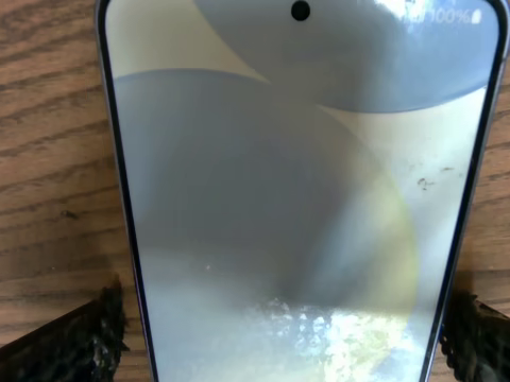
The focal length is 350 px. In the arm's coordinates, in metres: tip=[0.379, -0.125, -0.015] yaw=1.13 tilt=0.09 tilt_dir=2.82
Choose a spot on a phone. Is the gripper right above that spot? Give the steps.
Phone: at (302, 107)
Going straight down, the gripper lands at: (286, 313)
Error right in the picture ≈ 0.003 m
Error up in the picture ≈ 0.057 m
Picture right, in the arm's axes = (cos(yaw), sin(yaw)) = (cos(1.13), sin(1.13)) = (0.427, 0.904)
Picture up, in the arm's axes = (-sin(yaw), cos(yaw)) = (-0.904, 0.427)
Move = error right · picture right + error up · picture up = 0.003 · (0.427, 0.904) + 0.057 · (-0.904, 0.427) = (-0.050, 0.027) m
Target = tip + move = (0.379, -0.125) + (-0.050, 0.027) = (0.329, -0.098) m
Distance to move = √((-0.050)² + 0.027²) = 0.057 m
Lined up (within 0.02 m)? 0.057 ≥ 0.02, so no
